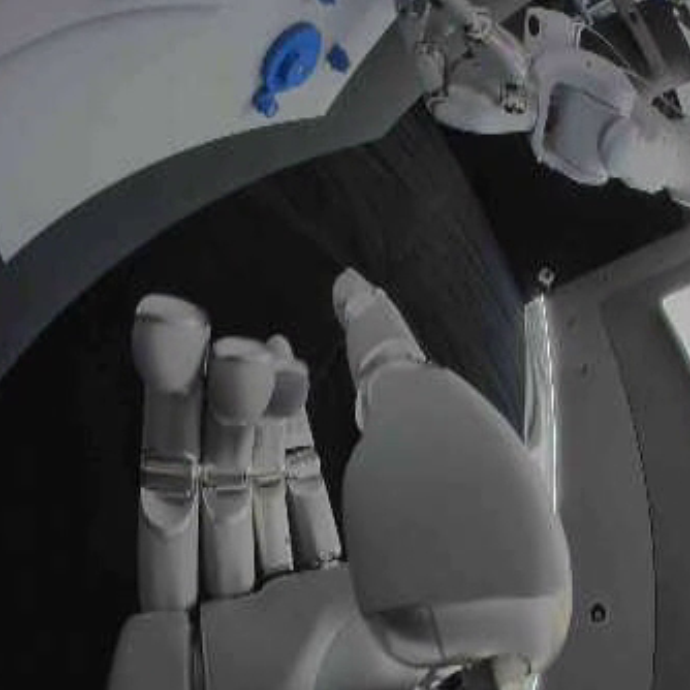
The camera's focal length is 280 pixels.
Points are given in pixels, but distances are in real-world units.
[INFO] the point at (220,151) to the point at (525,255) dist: 307.3 centimetres
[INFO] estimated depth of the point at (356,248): 89.3 centimetres
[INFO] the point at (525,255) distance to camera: 252.5 centimetres
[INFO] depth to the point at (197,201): 29.2 centimetres
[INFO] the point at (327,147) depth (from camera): 49.6 centimetres
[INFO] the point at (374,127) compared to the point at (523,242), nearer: the point at (374,127)
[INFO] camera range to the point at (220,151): 25.7 centimetres
